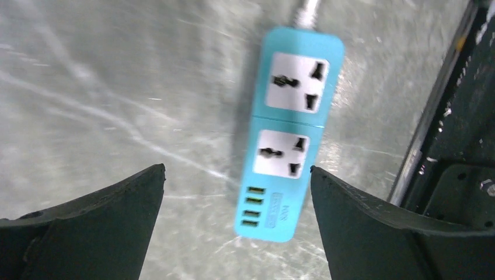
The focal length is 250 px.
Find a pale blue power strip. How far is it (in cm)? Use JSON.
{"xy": [301, 59], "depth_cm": 15.2}
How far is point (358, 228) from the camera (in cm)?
8.6
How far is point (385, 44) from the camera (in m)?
0.17
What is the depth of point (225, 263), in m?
0.26
